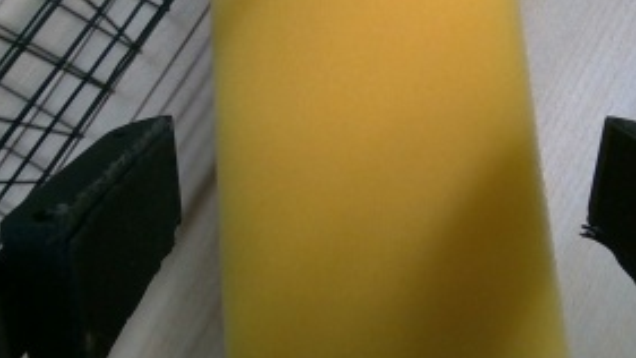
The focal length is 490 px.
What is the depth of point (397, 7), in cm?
10.7
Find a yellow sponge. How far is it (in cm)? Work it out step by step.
Position in the image: (390, 282)
Edges: (219, 145), (533, 131)
Size in pixels = √((533 − 219)² + (145 − 131)²) = 314 px
Real size ≈ 6.6 cm
Distance = focal length × real size ÷ size in pixels = 490 × 6.6 ÷ 314 = 10.3 cm
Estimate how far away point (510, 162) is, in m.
0.103
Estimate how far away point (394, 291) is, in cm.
9.6
